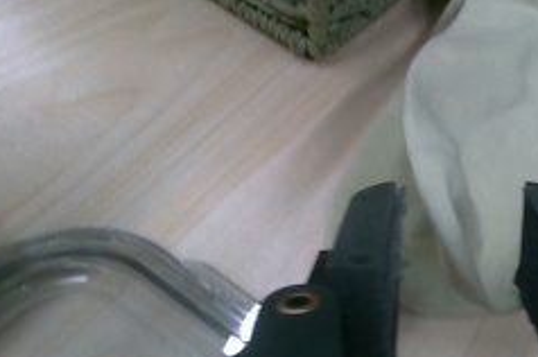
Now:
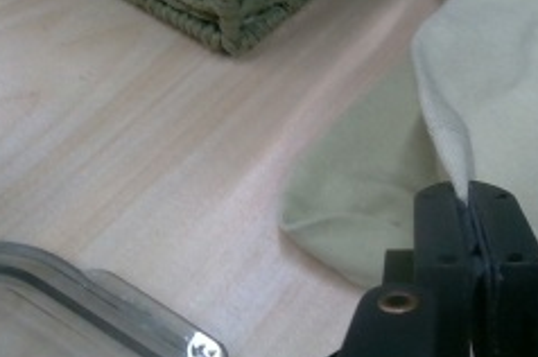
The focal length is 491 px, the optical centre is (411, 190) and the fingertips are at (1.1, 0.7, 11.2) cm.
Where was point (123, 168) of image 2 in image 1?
[215, 164]
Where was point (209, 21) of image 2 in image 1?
[297, 26]
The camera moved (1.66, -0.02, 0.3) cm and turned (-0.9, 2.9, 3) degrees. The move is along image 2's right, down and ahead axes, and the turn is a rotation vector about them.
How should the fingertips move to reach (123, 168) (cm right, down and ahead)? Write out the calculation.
Match in image 1: (215, 164)
Lens distortion: small
With the camera's turn undone = (215, 164) rotated by (0.9, -2.9, -3) degrees = (184, 167)
Parallax in x = 184 − 123 = 61 px
Pixels from centre = 184 − 411 = -227 px
Depth = (focal length × move right − pixels from centre × move ahead) / parallax = (491 × 1.66 − (-227) × 0.3) / 61 = (815.06 − (-68.1)) / 61 = 883.16 / 61 = 14.5 cm
Right of the camera = (x − centre x) × depth / focal length = (123 − 411) × 14.5 / 491 = -8.5 cm
Down from the camera = (y − centre y) × depth / focal length = (168 − 190) × 14.5 / 491 = -0.6 cm
From the fingertips = (right, down, depth) − fingertips = (-8.5, -0.6, 14.5) − (1.1, 0.7, 11.2) = (-9.6, -1.3, 3.3) cm
Between the fingers? no
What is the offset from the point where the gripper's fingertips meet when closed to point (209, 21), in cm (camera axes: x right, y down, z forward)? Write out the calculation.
Match in image 1: (297, 26)
Lens distortion: small
With the camera's turn undone = (297, 26) rotated by (0.9, -2.9, -3) degrees = (261, 22)
Parallax in x = 261 − 209 = 52 px
Pixels from centre = 261 − 411 = -150 px
Depth = (focal length × move right − pixels from centre × move ahead) / parallax = (491 × 1.66 − (-150) × 0.3) / 52 = (815.06 − (-45)) / 52 = 860.06 / 52 = 16.5 cm
Right of the camera = (x − centre x) × depth / focal length = (209 − 411) × 16.5 / 491 = -6.8 cm
Down from the camera = (y − centre y) × depth / focal length = (21 − 190) × 16.5 / 491 = -5.7 cm
From the fingertips = (right, down, depth) − fingertips = (-6.8, -5.7, 16.5) − (1.1, 0.7, 11.2) = (-7.9, -6.4, 5.3) cm
Between the fingers? no
